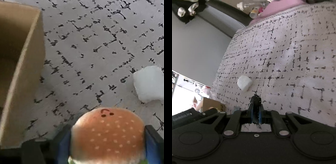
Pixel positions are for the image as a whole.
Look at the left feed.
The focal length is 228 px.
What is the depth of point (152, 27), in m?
0.366
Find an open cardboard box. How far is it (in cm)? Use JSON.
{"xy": [22, 68], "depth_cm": 17.9}
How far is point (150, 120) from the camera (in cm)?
28.1
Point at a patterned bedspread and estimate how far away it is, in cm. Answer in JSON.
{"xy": [142, 10], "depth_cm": 37.8}
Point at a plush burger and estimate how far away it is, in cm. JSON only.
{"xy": [107, 144], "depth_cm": 12.2}
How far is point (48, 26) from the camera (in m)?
0.316
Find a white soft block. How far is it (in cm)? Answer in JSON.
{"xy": [151, 83], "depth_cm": 28.2}
